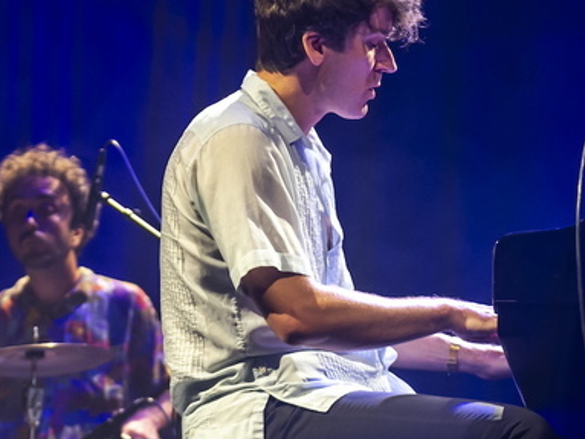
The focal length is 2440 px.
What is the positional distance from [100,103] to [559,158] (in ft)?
7.60

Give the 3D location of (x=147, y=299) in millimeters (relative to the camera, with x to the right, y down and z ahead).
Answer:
(-628, 344, 10530)

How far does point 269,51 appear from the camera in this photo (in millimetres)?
5654

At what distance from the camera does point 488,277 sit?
9393 millimetres

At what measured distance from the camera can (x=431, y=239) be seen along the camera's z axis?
9.62m

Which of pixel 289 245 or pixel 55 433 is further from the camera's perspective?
pixel 55 433

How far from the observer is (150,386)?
407 inches

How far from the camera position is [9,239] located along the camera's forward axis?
10601 millimetres

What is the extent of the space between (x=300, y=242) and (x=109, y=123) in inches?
232

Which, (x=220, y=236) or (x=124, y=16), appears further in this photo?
(x=124, y=16)

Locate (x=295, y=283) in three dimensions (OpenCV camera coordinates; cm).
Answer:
(1, 12, 472)

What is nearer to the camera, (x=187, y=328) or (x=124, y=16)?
(x=187, y=328)

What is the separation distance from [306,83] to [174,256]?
54cm

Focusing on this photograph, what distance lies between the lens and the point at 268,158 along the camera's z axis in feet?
16.4

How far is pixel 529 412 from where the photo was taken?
14.5ft

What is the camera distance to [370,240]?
32.0ft

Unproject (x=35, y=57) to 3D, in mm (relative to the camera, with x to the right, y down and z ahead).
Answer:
(-1142, -720, 10826)

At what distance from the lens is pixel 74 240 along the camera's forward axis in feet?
34.8

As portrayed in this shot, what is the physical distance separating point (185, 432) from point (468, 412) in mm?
890

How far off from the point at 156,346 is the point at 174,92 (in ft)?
3.60

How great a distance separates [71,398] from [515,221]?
202 cm
